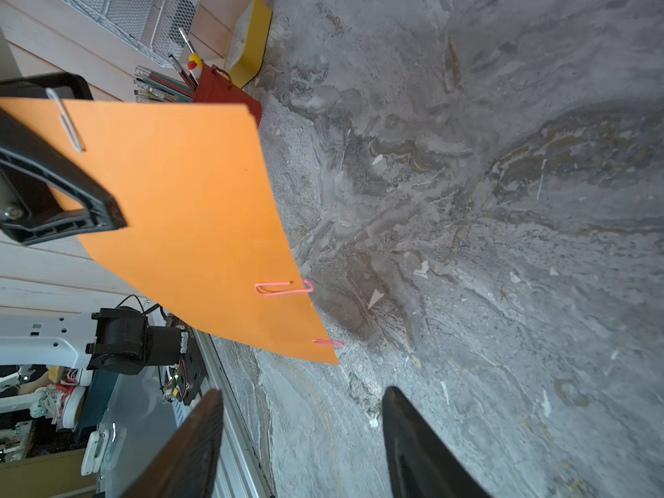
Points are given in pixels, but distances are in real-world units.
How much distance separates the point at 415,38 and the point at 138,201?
1.029 feet

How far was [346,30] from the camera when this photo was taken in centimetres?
38.2

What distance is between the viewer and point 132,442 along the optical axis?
0.585m

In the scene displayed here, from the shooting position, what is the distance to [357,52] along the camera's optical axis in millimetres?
357

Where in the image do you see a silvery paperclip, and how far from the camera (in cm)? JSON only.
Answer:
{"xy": [67, 121], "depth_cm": 9.0}

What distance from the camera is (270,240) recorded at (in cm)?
10.3

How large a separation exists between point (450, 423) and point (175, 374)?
0.467 metres

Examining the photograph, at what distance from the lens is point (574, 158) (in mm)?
191

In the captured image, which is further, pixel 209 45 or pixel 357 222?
pixel 209 45

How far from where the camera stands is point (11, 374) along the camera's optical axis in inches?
27.85

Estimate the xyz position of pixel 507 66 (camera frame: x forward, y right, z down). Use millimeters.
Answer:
(230, 135, -133)

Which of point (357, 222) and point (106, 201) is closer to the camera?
point (106, 201)

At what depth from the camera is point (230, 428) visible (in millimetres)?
368

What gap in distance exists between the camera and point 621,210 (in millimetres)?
172

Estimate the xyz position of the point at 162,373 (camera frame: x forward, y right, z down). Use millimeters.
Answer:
(552, -358, 244)

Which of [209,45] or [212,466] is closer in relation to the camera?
[212,466]

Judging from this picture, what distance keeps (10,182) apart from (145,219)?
6.9cm

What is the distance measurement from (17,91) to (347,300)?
0.257 meters
